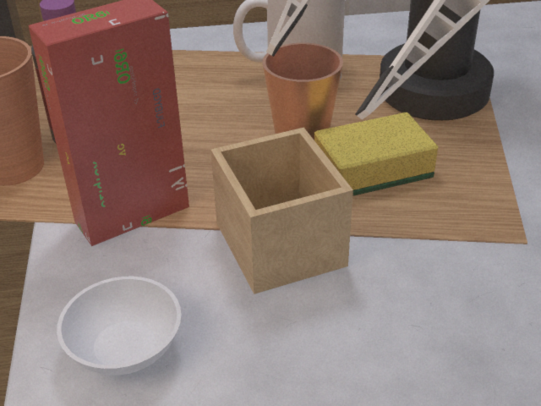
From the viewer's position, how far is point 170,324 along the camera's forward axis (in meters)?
0.54

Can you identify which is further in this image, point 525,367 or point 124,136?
point 124,136

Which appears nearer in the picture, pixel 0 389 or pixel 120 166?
pixel 120 166

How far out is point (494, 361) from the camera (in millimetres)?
532

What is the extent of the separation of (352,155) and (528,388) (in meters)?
0.25

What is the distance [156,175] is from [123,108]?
0.07 m

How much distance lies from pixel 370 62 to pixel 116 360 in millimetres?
484

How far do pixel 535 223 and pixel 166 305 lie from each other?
0.32 m

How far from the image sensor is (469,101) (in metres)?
0.76

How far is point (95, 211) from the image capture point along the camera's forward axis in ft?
2.01

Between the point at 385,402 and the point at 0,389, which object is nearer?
the point at 385,402

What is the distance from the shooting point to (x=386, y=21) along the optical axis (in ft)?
3.12

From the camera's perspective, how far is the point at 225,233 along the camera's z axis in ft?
2.06

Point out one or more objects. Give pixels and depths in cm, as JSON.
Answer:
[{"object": "cup", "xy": [305, 95], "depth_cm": 68.3}, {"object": "box", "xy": [114, 114], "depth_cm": 57.4}]

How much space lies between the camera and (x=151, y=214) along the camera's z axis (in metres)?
0.65

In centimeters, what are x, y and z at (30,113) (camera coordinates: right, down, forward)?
(-21.1, -7.9, 66.9)

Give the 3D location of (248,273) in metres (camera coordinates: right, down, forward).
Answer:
(-0.017, 0.054, 0.583)

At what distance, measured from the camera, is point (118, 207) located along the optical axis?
0.62 m
